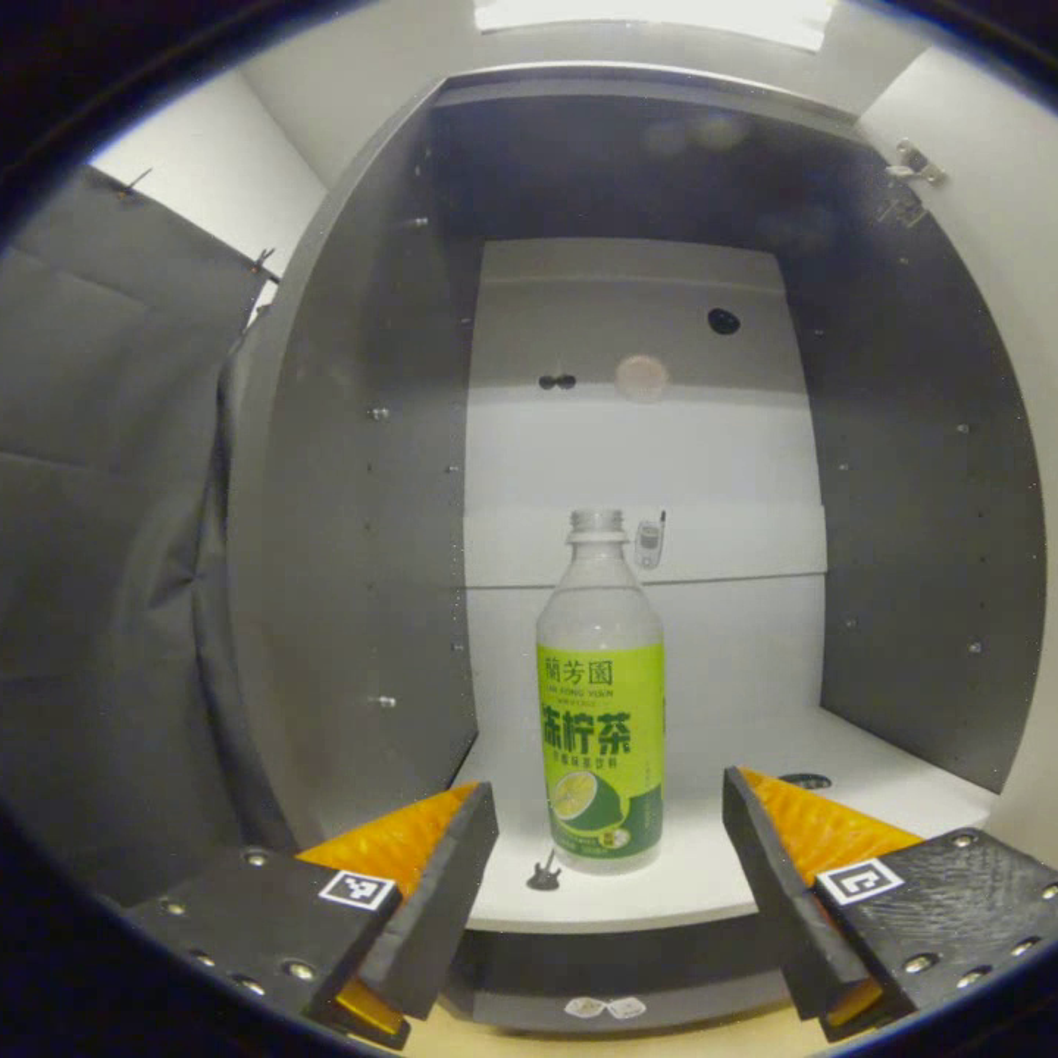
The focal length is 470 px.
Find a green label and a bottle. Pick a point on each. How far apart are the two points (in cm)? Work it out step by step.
Green label: pixel (600, 685), depth ≈ 20.3 cm
Bottle: pixel (600, 626), depth ≈ 21.0 cm
Offset in the image plane ≈ 3.0 cm
Depth offset = 21.0 − 20.3 = 0.7 cm
Total distance = √(offset in the image plane² + depth offset²) = √(3.0² + 0.7²) = 3.1 cm
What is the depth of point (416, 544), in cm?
30.9
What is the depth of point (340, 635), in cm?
19.1
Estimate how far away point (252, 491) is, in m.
0.135
